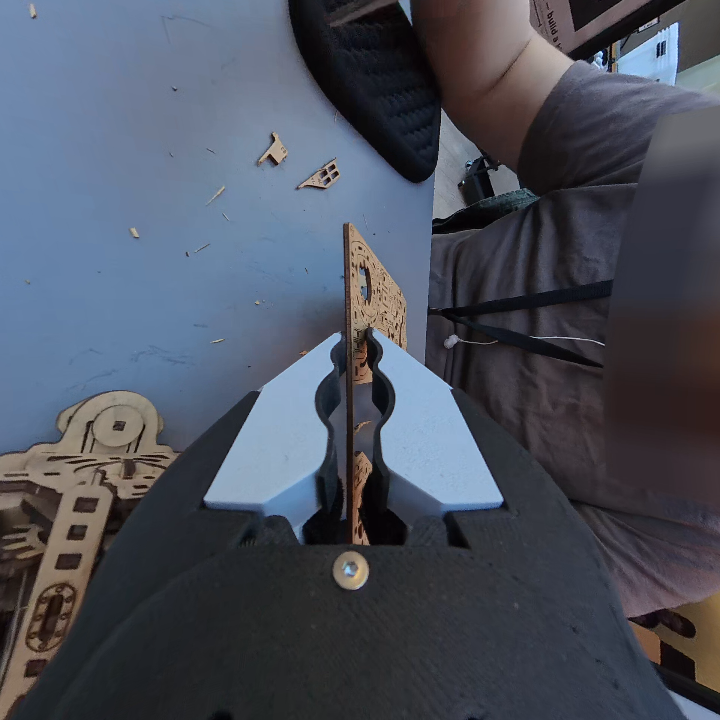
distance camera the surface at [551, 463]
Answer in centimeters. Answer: 29.8 cm.
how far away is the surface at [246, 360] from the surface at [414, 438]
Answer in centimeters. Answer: 13.3 cm.
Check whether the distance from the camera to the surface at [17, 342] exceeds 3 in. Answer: Yes.
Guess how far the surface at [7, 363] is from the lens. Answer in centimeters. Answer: 11.2 cm.
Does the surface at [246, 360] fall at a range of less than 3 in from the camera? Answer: No.
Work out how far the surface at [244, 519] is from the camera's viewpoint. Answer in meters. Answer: 0.062 m.
